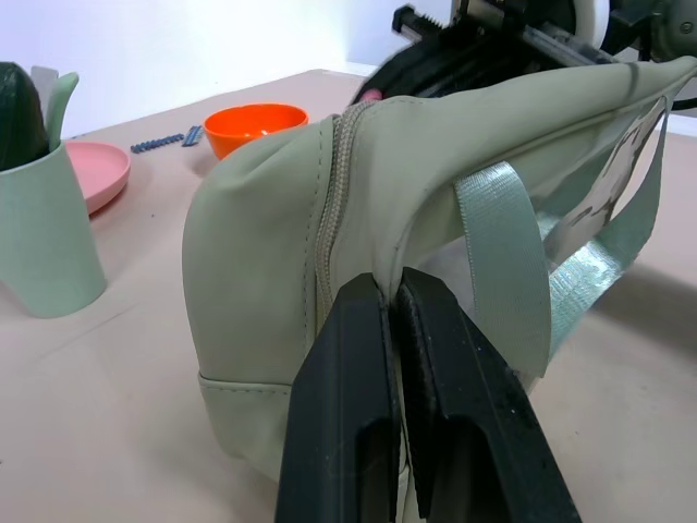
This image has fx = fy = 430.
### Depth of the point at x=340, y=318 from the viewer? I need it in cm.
Around 7.3 cm.

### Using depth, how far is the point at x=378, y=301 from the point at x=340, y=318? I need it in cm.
~1.0 cm

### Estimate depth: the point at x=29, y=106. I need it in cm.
Estimated at 23.1 cm.

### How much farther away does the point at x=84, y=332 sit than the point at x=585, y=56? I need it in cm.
Approximately 11.5 cm.

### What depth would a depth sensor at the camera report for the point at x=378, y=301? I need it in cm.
Approximately 8.0 cm.

